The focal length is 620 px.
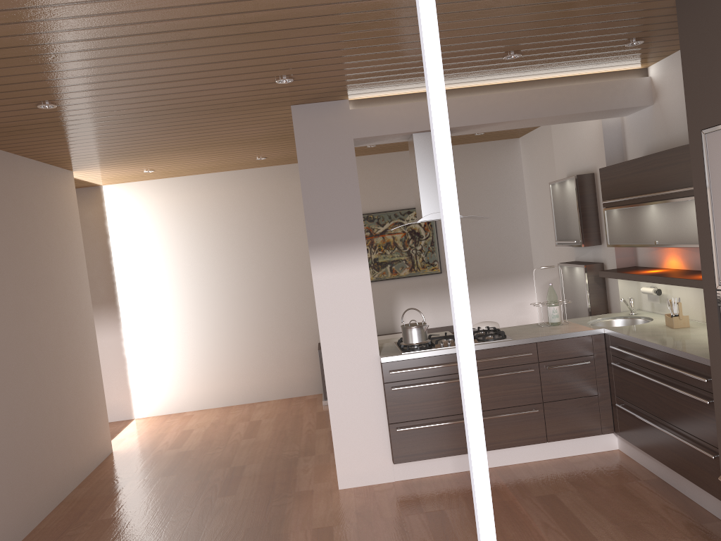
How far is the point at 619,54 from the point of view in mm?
3978

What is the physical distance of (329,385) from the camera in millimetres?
4374

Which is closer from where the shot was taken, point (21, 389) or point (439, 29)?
point (439, 29)

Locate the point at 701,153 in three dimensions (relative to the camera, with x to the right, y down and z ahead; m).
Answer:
(1.63, -0.56, 2.99)

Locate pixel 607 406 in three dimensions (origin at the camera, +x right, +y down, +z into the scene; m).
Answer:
(1.75, 0.96, 4.42)

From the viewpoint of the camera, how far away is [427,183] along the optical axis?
14.6ft

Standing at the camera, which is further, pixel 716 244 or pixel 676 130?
pixel 676 130

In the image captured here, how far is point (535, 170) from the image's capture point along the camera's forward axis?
22.8 ft

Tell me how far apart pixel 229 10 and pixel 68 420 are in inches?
156

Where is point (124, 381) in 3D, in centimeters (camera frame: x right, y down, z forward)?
(-271, 128, 719)

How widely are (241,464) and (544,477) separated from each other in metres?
2.45

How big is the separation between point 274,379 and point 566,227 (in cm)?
373

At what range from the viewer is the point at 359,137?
14.2 feet

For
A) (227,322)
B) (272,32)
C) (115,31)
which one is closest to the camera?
(115,31)

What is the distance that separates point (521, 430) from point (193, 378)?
13.7 ft

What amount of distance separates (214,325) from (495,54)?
15.6 feet

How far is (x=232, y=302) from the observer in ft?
23.7

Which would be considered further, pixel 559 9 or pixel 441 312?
pixel 441 312

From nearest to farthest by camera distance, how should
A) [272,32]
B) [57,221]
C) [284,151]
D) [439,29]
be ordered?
[272,32] < [439,29] < [57,221] < [284,151]

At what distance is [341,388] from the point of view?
438cm

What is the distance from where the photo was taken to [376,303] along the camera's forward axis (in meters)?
7.33

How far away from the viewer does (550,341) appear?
438 centimetres

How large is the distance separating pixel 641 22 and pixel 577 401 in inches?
98.1
